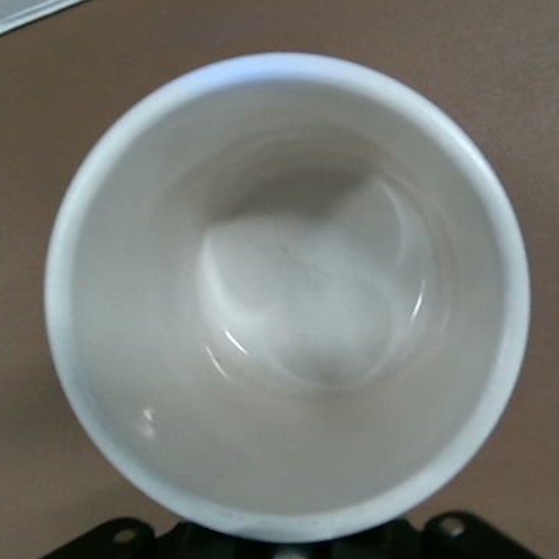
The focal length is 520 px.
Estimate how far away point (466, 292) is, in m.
0.12
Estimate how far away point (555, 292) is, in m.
0.18
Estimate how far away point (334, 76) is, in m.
0.10
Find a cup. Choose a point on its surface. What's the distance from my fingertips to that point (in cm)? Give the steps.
Where the fingertips would meet: pixel (299, 471), depth: about 16.4 cm
Cup: pixel (286, 278), depth: about 17.9 cm
Forward = object depth - fingertip depth = 17.9 - 16.4 = 1.5 cm
Right of the fingertips: about -0.5 cm
Down from the fingertips: about -6.1 cm
Distance = sqrt(forward^2 + right^2 + down^2) = sqrt(1.5^2 + (-0.5)^2 + (-6.1)^2) = 6.3 cm
